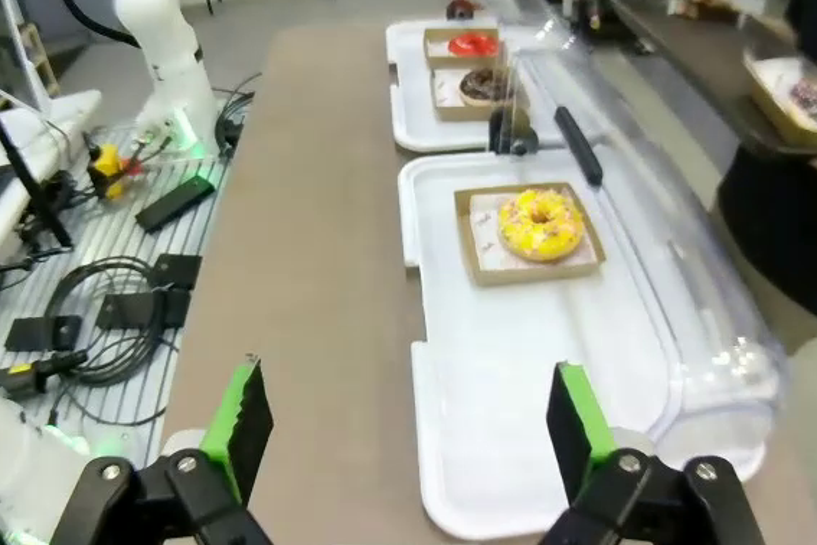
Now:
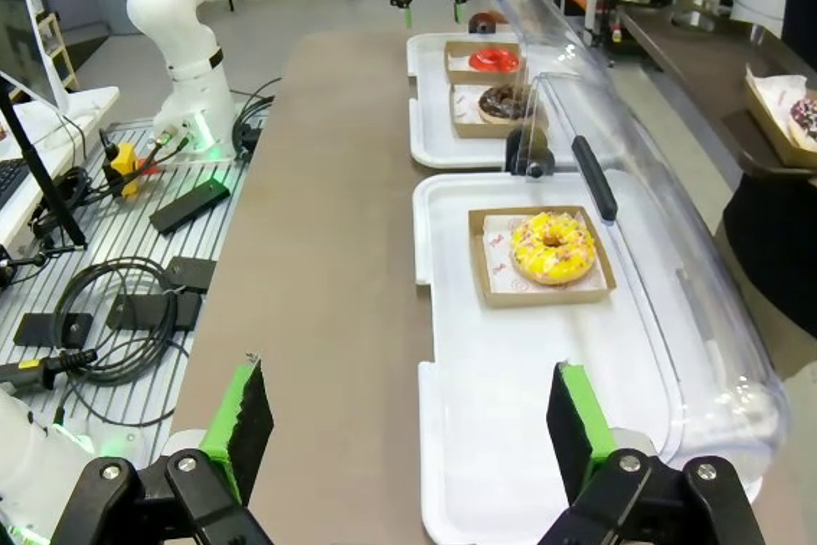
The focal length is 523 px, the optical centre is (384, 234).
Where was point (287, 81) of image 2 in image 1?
[268, 75]
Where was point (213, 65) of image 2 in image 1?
[197, 60]
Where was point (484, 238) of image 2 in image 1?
[471, 218]
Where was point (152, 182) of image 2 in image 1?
[136, 182]
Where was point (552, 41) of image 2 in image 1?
[531, 20]
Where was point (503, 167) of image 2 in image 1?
[487, 147]
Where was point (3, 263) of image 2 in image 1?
out of view
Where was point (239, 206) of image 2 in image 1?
[224, 202]
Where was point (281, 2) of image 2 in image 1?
[260, 2]
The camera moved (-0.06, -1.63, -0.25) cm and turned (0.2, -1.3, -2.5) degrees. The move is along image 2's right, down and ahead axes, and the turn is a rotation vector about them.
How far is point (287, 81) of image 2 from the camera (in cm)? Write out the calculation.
Match in image 1: (268, 75)
Lens distortion: small
Corrected for the turn = (268, 75) rotated by (-0.2, 1.3, 2.5) degrees = (287, 73)
Parallax in y = 73 − 81 = -8 px, too small to triangulate
Estimated depth ≈ 96.0 cm
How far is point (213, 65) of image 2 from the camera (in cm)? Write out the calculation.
Match in image 1: (197, 60)
Lens distortion: too large to triangulate
Estimated depth ≈ 98.0 cm
